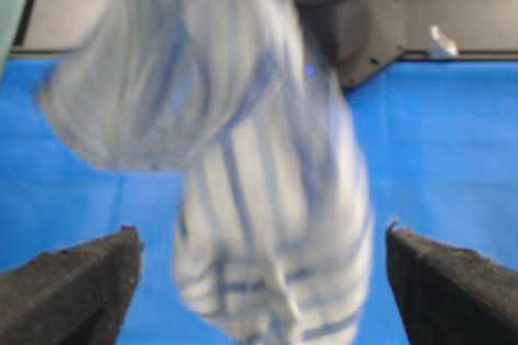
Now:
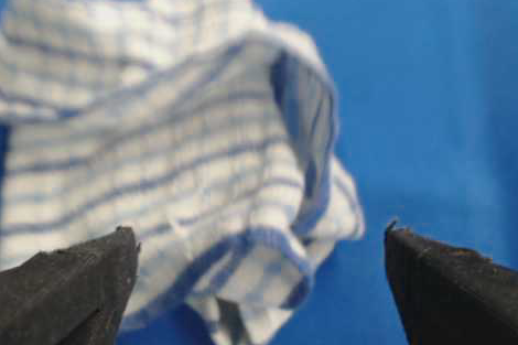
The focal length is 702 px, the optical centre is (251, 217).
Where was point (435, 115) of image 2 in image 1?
[383, 330]
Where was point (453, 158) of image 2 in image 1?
out of view
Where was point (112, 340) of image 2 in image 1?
on the gripper
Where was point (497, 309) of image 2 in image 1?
on the gripper
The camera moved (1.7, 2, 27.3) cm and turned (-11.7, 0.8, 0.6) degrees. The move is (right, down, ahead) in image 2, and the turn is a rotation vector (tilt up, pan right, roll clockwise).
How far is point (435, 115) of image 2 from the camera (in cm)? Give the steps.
Match in image 1: (383, 330)
Lens distortion: small
With the camera's turn undone = (383, 330) rotated by (11.7, -0.8, -0.6) degrees = (372, 184)
Parallax in y = 184 - 115 = 69 px
Pixels from centre = 184 - 217 = -33 px
Depth = (focal length * move down - pixels from centre * move ahead) / parallax = (702 * 2 - (-33) * 27.3) / 69 = (1404 - (-900.9)) / 69 = 2304.9 / 69 = 33.4 cm
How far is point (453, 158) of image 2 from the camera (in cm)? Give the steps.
Match in image 1: out of view, so can't triangulate
Estimated depth ~ 32.2 cm
